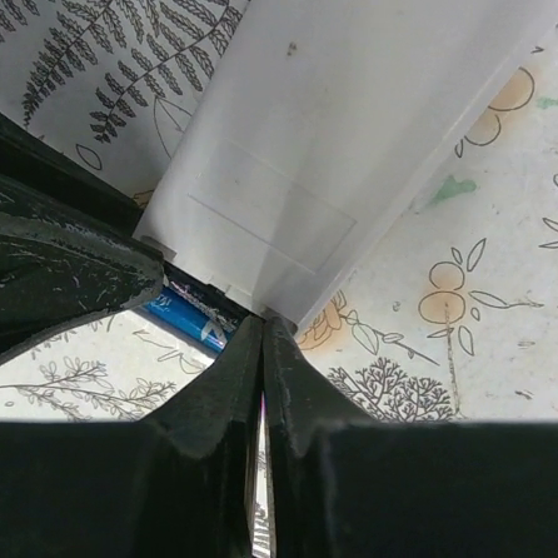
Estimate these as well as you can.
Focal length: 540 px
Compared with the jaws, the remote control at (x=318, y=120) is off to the right.
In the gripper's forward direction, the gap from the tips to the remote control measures 0.02 m.
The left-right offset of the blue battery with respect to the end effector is 0.02 m left.
